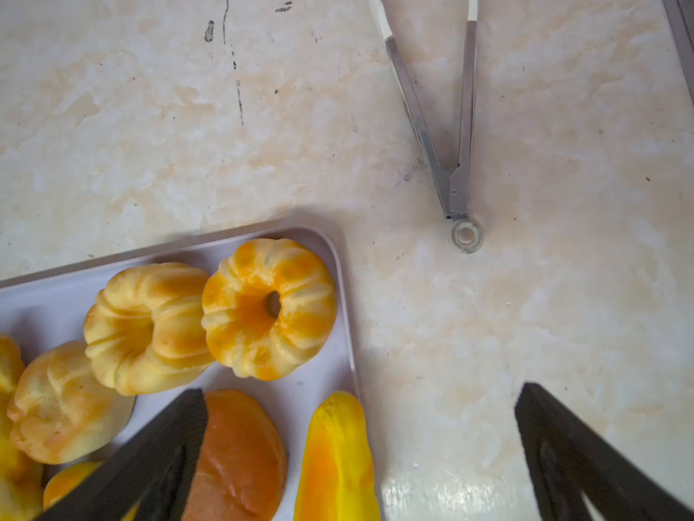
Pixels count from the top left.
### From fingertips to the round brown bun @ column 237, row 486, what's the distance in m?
0.152 m

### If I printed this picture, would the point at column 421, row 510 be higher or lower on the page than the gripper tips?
lower

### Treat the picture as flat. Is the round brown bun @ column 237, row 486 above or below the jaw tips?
below

